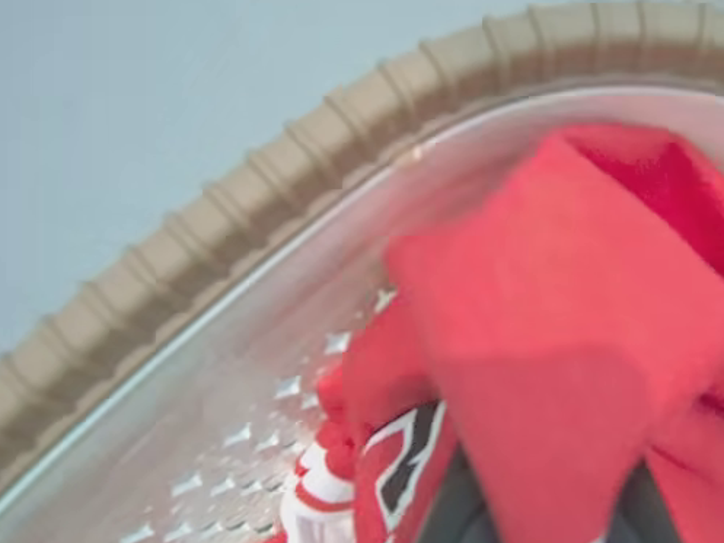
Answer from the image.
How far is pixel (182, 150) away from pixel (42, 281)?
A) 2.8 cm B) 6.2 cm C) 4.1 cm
B
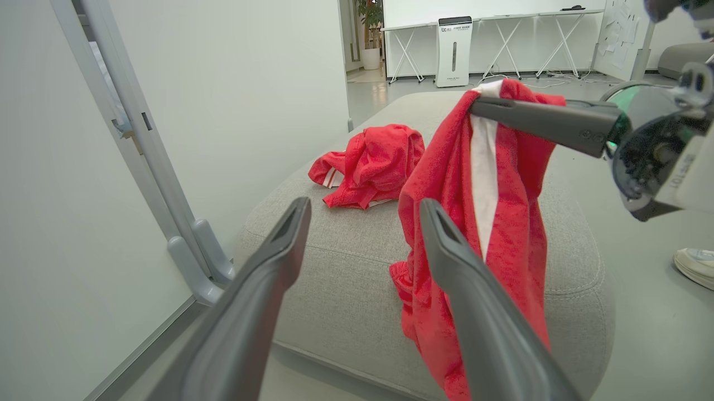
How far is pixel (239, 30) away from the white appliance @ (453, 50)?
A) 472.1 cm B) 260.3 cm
B
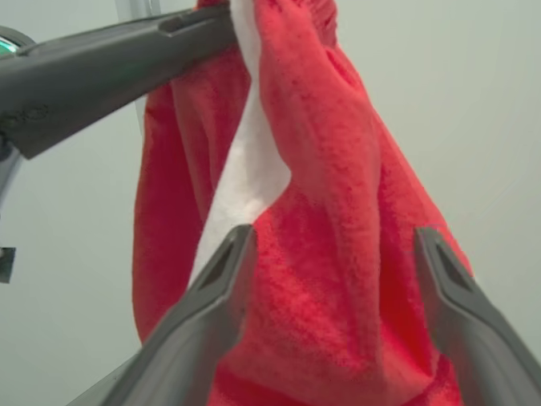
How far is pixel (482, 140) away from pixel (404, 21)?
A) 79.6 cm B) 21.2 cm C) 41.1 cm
B
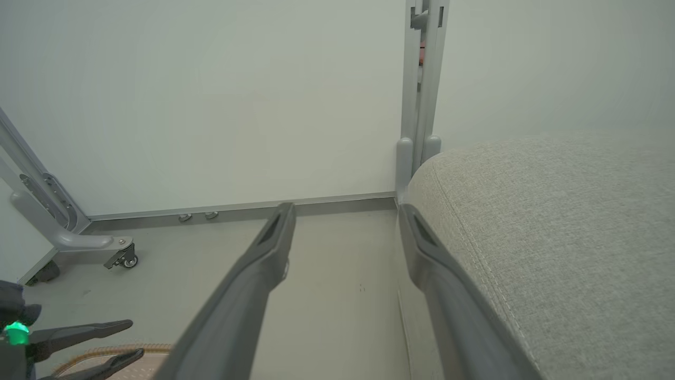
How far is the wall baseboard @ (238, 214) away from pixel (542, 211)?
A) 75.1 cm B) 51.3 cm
A
